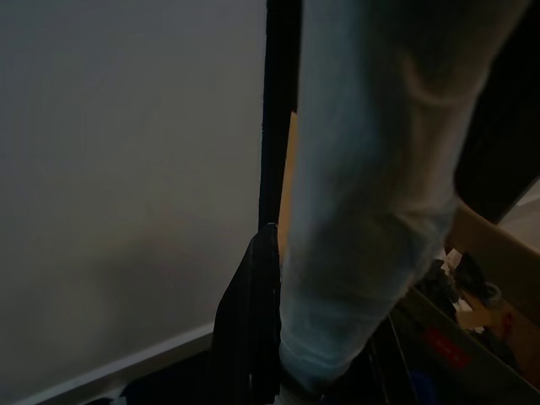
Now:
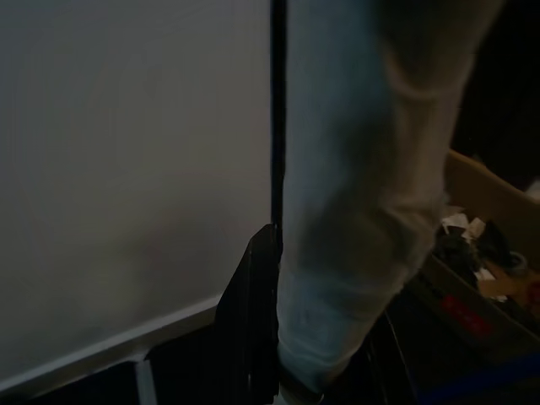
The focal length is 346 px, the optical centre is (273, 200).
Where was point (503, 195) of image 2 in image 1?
[478, 228]
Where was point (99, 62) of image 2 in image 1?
[97, 107]
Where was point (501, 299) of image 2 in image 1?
[479, 330]
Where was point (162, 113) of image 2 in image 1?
[156, 154]
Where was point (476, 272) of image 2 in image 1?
[454, 303]
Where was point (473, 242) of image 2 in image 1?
[451, 273]
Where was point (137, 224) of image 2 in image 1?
[123, 260]
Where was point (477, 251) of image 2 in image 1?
[454, 281]
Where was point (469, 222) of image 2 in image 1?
[447, 253]
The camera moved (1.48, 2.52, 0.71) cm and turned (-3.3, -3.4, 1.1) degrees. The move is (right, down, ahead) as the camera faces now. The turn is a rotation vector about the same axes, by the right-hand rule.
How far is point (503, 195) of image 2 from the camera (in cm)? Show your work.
Match in image 1: (478, 228)
Lens distortion: small
With the camera's turn undone = (478, 228) rotated by (3.3, 3.4, -1.1) degrees = (507, 204)
Shift in y = 204 - 195 = 9 px, too small to triangulate
Estimated depth ≈ 91.4 cm
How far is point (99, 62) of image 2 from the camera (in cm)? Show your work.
Match in image 1: (97, 107)
Lens distortion: small
With the camera's turn undone = (97, 107) rotated by (3.3, 3.4, -1.1) degrees = (118, 91)
Shift in y = 91 - 62 = 29 px
Pixels from centre = 91 - 200 = -109 px
Depth = (focal length × move down - pixels from centre × move ahead) / shift = (346 × 2.52 - (-109) × 0.71) / 29 = (871.92 - (-77.39)) / 29 = 949.31 / 29 = 32.7 cm
